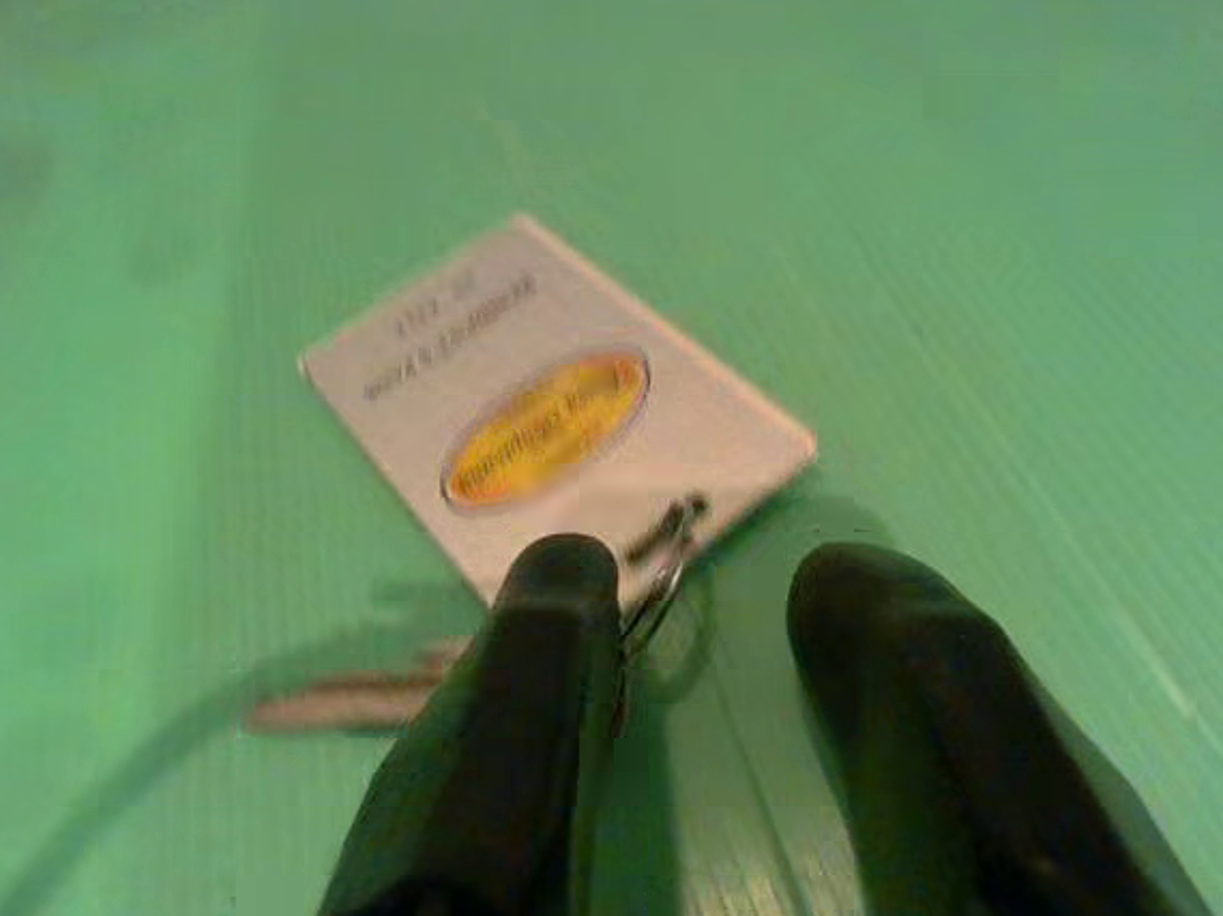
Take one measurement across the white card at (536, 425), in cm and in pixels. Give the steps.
True size: about 5.3 cm
Endpoints: (418, 518), (666, 323)
Apparent size = sqrt((666 - 418)^2 + (518 - 323)^2) = 315 px
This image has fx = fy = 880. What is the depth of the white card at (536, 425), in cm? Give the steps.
Distance from the camera = focal length * true size / apparent size = 880 * 5.3 / 315 = 14.8 cm
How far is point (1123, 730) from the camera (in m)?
0.116
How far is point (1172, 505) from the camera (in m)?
0.133
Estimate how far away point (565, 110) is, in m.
0.219
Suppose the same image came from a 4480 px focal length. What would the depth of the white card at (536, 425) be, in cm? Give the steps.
Distance from the camera = focal length * true size / apparent size = 4480 * 5.3 / 315 = 75.4 cm
